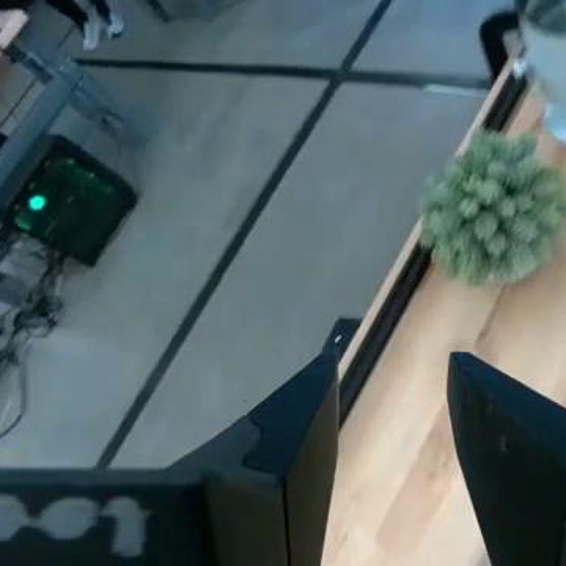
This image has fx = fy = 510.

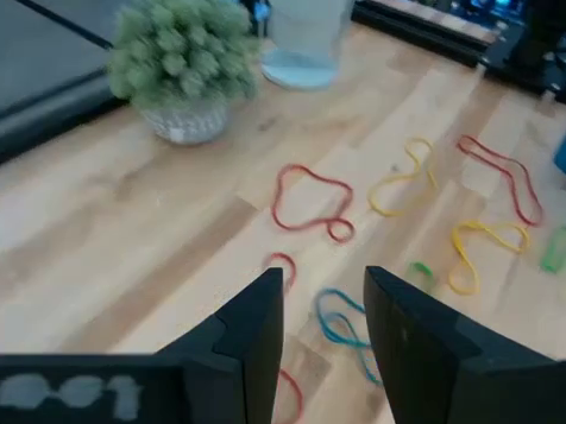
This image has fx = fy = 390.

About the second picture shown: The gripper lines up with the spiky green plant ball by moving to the left.
